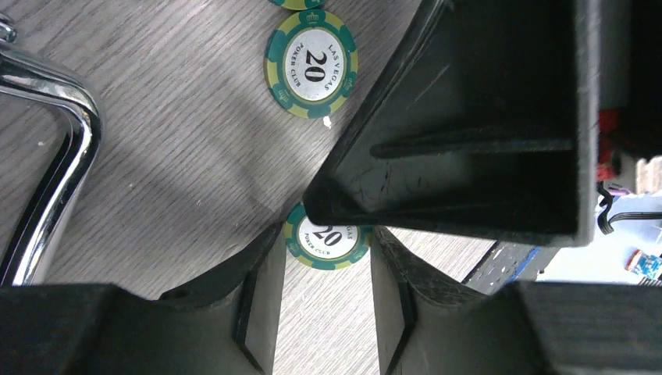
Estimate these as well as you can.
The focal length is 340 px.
[request] Which is closest to the pincers, the chip at (311, 56) or the silver handle at (35, 81)? Answer in a sentence.
[reply] Closer one's the chip.
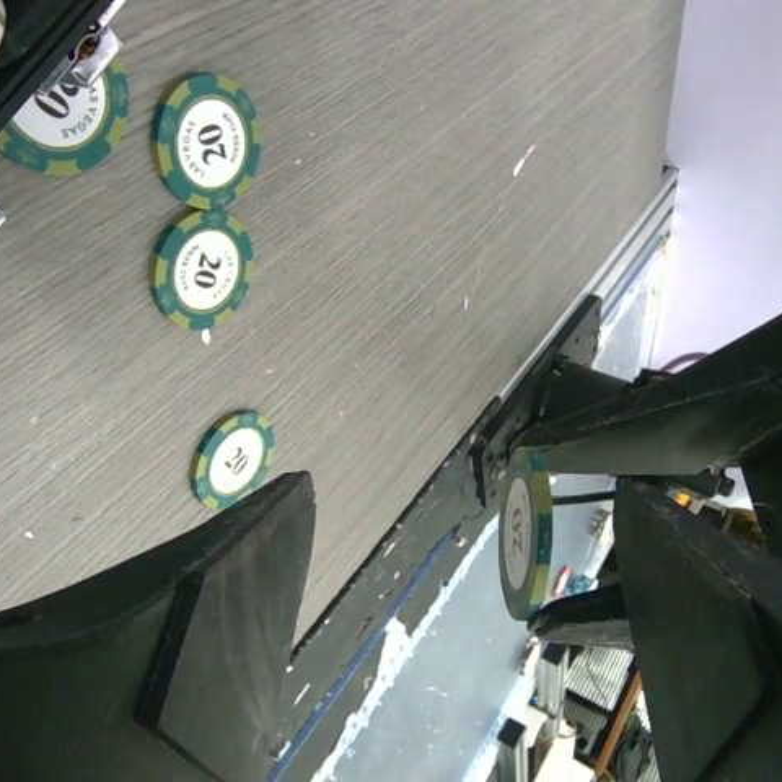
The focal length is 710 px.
[request] Which is closest to the pincers, the green-rimmed round poker chip at (527, 500) or the green chip at (201, 264)? Answer in a sentence.
[reply] Closer one's the green-rimmed round poker chip.
